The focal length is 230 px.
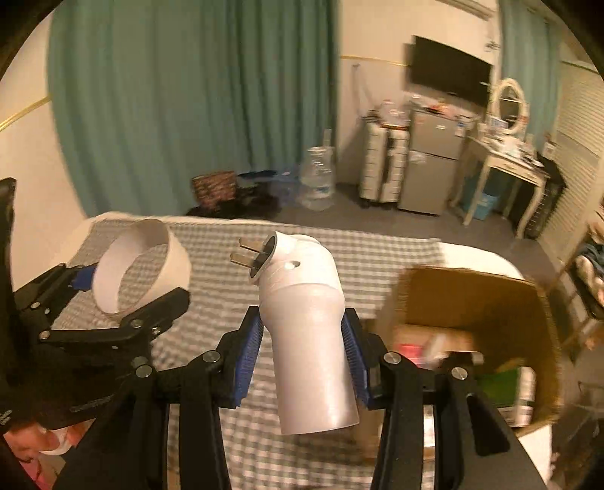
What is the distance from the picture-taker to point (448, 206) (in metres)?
1.734

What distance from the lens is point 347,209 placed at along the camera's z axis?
165.8 cm

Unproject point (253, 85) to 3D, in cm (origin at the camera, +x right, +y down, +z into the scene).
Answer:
(-40.3, -140.9, 155.7)

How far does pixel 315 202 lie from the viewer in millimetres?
1577

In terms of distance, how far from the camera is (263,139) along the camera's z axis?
190.2cm

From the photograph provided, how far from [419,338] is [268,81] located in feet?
6.589

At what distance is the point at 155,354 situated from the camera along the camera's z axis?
0.307m

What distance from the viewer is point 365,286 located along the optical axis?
1.310ft

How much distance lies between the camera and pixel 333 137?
5.757 ft

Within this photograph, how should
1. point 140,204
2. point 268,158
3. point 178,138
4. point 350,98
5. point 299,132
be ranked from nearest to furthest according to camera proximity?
point 140,204, point 178,138, point 350,98, point 299,132, point 268,158

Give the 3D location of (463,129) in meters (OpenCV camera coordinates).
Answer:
(1.091, -0.838, 1.137)

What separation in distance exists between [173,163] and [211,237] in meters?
1.033

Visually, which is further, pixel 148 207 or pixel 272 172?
pixel 272 172

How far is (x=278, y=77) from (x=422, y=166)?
1.320 m

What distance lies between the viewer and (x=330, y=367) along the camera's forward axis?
0.267 ft

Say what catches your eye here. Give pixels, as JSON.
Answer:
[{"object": "open cardboard box", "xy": [536, 312]}]

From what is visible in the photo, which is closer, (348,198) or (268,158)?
(348,198)

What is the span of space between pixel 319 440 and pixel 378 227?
1.444 metres
